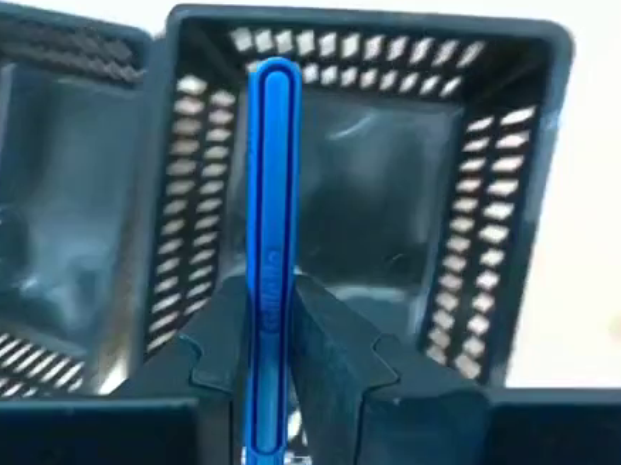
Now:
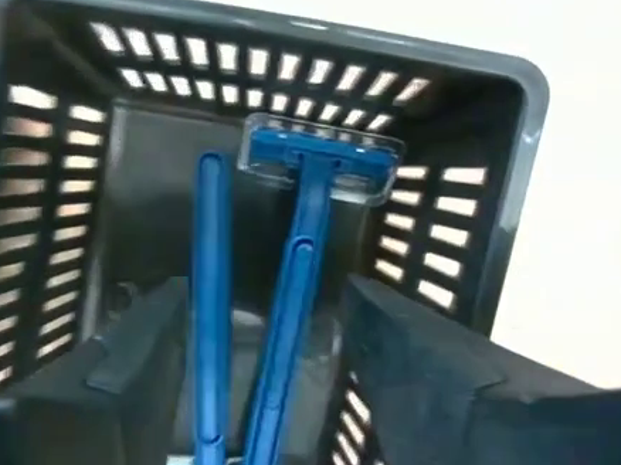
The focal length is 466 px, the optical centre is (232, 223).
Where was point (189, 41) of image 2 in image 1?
[300, 36]
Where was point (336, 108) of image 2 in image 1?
[411, 79]
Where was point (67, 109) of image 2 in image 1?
[210, 95]
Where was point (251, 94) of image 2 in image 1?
[345, 73]
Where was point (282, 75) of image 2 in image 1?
[368, 55]
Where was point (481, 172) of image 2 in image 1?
[527, 112]
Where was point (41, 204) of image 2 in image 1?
[194, 163]
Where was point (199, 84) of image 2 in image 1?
[305, 68]
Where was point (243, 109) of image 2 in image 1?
[338, 88]
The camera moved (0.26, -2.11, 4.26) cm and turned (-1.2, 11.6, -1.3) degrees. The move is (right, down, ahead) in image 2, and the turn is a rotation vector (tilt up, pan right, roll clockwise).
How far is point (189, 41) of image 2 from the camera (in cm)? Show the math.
Same point in image 1: (300, 36)
Lens distortion: small
With the camera's turn undone = (300, 36) rotated by (1.2, -11.6, 1.3) degrees = (210, 27)
Disparity in x = 210 - 189 = 21 px
Pixels from centre = 210 - 232 = -22 px
Depth = (focal length * move right - pixels from centre * move ahead) / disparity = (466 * 0.26 - (-22) * 4.26) / 21 = (121.16 - (-93.72)) / 21 = 214.88 / 21 = 10.2 cm
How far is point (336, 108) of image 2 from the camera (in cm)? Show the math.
Same point in image 1: (411, 79)
Lens distortion: small
With the camera's turn undone = (411, 79) rotated by (1.2, -11.6, 1.3) degrees = (313, 79)
Disparity in y = 79 - 108 = -29 px
Pixels from centre = 79 - 223 = -144 px
Depth = (focal length * move down - pixels from centre * move ahead) / disparity = (466 * (-2.11) - (-144) * 4.26) / (-29) = (-983.26 - (-613.44)) / (-29) = -369.82 / (-29) = 12.8 cm
